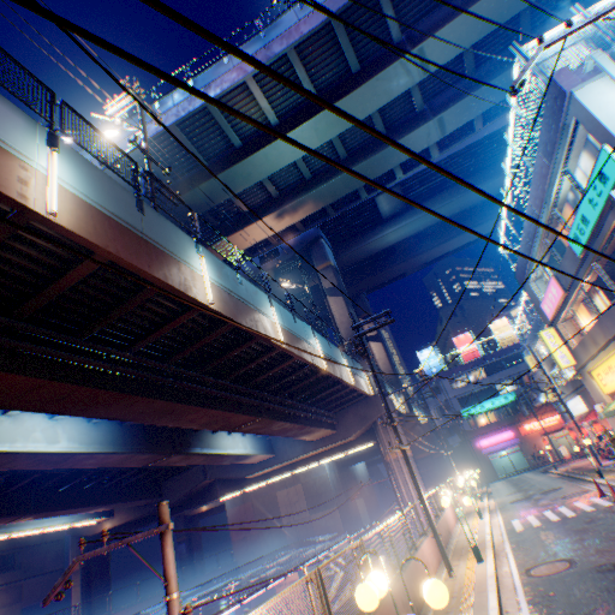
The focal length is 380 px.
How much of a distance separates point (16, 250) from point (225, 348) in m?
7.95

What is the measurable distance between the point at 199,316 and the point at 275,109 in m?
16.5

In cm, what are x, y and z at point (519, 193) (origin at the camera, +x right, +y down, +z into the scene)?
(2242, -1196, 4068)

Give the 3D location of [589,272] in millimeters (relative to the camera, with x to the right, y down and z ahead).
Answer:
(11775, -1468, 16012)

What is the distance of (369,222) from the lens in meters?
38.3

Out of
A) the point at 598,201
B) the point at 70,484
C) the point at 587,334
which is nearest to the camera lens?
the point at 598,201

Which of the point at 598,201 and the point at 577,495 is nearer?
the point at 598,201

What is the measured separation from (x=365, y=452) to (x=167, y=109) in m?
36.3

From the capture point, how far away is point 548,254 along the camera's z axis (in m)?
20.7

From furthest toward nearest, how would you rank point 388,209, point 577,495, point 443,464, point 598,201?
point 443,464, point 388,209, point 577,495, point 598,201

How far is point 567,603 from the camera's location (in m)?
8.17

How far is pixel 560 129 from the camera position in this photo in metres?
13.2

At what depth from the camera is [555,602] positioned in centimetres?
842

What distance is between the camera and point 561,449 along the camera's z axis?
126 feet

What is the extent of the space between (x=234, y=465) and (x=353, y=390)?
12338 millimetres

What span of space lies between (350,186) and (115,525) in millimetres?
35055

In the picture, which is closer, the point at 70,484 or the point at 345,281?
the point at 70,484

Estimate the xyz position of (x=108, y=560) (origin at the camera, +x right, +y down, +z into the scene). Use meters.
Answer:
(-19.09, 24.33, 36.67)

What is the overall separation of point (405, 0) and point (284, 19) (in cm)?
658

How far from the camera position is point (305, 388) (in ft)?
74.5

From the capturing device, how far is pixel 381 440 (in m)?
27.9

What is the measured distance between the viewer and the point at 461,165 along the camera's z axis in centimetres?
3497

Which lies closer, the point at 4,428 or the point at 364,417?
the point at 4,428
